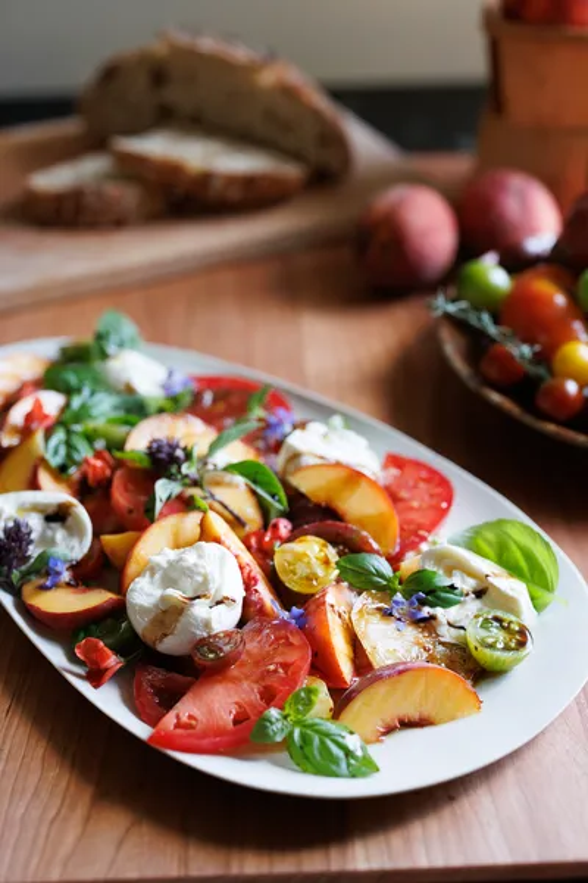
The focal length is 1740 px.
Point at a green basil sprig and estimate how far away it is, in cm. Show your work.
Location: (315, 739)
Opposite edges: (266, 711), (377, 771)
Size in the image = sqrt((377 - 266)^2 + (771 - 711)^2) = 126 px
Real size ≈ 5.2 cm
Distance from the camera = focal length * real size / size in the image = 1740 * 5.2 / 126 = 71.8 cm
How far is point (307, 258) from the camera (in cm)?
127.5
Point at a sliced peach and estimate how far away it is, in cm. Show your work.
Location: (406, 699)
Opposite edges: (337, 710), (474, 689)
Size in the image = sqrt((474 - 337)^2 + (710 - 689)^2) = 139 px
Real size ≈ 5.9 cm
Distance from the camera = focal length * real size / size in the image = 1740 * 5.9 / 139 = 73.9 cm
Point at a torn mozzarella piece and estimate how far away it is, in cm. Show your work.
Location: (185, 596)
Opposite edges: (135, 630), (237, 564)
Size in the image = sqrt((237 - 135)^2 + (630 - 564)^2) = 121 px
Real size ≈ 5.4 cm
Distance from the camera = focal length * real size / size in the image = 1740 * 5.4 / 121 = 77.7 cm
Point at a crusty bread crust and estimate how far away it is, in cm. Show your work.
Location: (219, 99)
Opposite edges: (99, 75), (340, 122)
Size in the image = sqrt((340 - 99)^2 + (122 - 75)^2) = 246 px
Real size ≈ 19.0 cm
Distance from the camera = focal length * real size / size in the image = 1740 * 19.0 / 246 = 134.4 cm
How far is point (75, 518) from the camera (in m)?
0.836
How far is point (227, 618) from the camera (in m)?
0.766
